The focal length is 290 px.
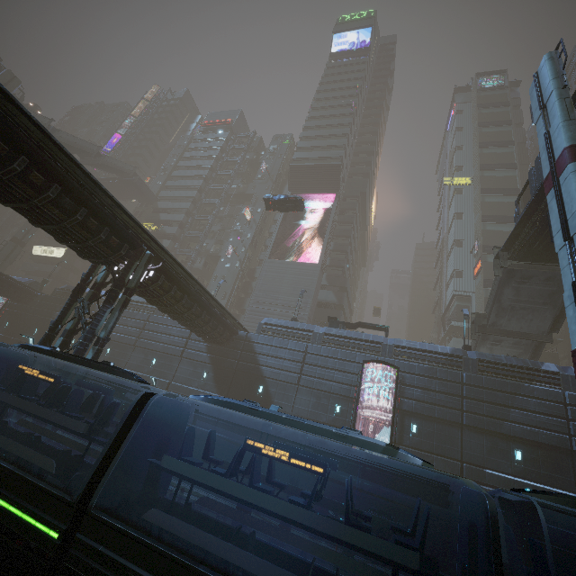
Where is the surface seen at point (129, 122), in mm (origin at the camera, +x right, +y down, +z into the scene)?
(-43263, -44979, 78438)

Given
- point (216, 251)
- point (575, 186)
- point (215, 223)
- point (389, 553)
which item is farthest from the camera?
point (215, 223)

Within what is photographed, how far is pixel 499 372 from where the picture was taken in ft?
69.6

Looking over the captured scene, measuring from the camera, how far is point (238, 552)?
18.3 ft

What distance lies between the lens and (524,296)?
23.4m

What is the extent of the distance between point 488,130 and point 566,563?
64.2 meters

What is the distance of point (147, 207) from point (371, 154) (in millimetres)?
46923

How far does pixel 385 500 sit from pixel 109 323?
66.6 feet

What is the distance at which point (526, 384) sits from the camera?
2006cm

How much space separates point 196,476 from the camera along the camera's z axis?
644 centimetres

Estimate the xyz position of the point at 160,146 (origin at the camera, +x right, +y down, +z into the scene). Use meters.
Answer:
(-34.63, -38.54, 78.31)

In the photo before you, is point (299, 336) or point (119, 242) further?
point (299, 336)

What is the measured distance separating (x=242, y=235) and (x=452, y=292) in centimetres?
3584

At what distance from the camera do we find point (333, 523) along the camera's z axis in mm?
5453

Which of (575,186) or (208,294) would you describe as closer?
(575,186)

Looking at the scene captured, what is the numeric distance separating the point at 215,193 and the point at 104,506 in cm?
5892

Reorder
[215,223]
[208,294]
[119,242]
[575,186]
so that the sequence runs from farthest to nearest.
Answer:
[215,223] → [208,294] → [119,242] → [575,186]

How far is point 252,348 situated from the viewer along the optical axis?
86.9ft

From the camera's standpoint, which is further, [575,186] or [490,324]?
[490,324]

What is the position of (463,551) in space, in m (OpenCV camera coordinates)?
(3.73, 5.61, 6.14)

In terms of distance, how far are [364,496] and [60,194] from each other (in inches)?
953

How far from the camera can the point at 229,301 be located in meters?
46.3

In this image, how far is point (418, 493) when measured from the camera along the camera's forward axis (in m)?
18.6
